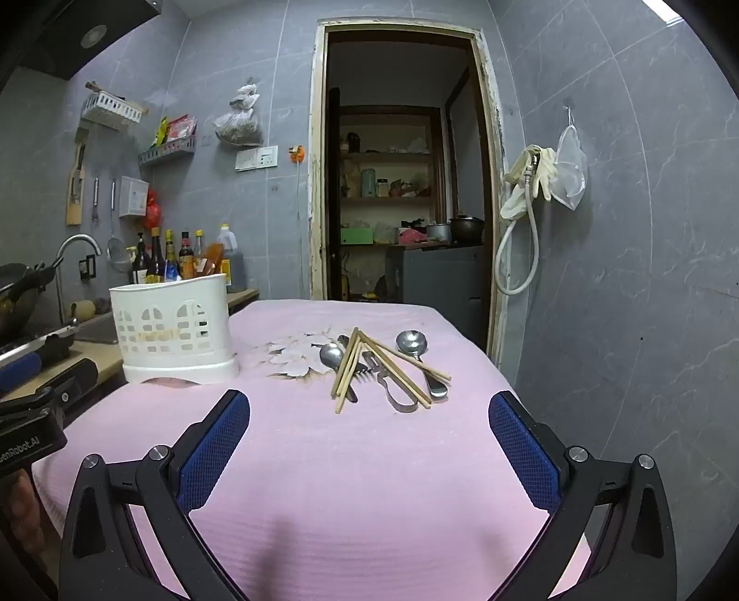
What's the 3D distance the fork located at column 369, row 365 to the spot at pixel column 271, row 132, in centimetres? 98 centimetres
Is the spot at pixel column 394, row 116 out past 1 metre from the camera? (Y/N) Y
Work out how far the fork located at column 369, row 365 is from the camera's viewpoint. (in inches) 14 inches
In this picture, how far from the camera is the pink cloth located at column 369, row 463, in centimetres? 18 centimetres
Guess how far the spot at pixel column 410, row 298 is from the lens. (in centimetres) 140 centimetres
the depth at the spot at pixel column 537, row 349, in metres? 0.93 metres
